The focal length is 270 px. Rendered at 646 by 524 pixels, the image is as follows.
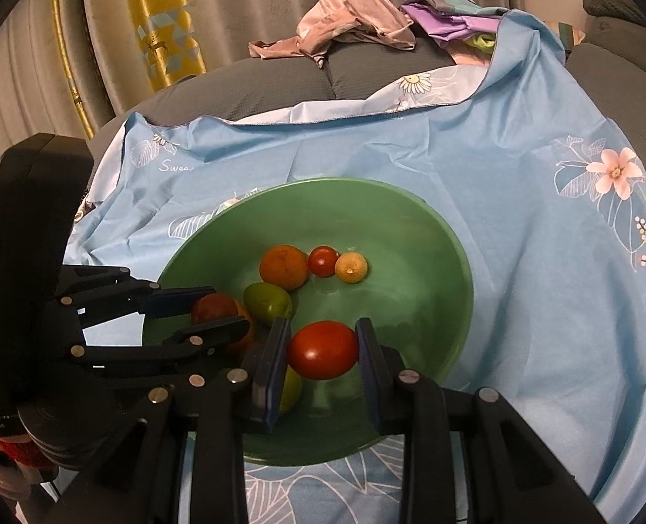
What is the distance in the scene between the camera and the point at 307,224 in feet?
0.766

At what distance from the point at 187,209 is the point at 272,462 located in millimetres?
374

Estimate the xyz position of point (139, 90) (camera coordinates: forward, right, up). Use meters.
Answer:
(0.717, -0.742, 0.690)

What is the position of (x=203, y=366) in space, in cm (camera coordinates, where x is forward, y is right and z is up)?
(11.3, -5.8, -5.1)

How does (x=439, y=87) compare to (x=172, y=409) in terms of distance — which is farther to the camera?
(x=439, y=87)

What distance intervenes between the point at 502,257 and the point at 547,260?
0.053 metres

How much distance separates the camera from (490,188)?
29.8cm

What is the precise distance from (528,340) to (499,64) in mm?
448

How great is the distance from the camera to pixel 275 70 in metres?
0.451

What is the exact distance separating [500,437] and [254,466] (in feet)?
0.508

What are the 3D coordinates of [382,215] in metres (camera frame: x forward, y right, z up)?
(0.200, 0.046, 0.036)

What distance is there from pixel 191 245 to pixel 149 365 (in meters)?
0.124

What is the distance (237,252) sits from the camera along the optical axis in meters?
0.228

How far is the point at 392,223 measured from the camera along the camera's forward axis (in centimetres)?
19.6

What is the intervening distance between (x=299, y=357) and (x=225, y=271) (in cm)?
14.8

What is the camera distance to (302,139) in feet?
1.545

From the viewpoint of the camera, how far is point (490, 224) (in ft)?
0.824

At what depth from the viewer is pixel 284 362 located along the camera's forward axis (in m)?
0.098

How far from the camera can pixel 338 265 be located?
0.729ft

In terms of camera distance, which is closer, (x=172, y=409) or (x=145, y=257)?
(x=172, y=409)

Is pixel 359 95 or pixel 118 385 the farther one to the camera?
pixel 359 95

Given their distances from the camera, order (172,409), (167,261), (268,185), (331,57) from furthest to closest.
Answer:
(331,57)
(268,185)
(167,261)
(172,409)

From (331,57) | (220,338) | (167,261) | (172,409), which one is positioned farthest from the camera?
(331,57)
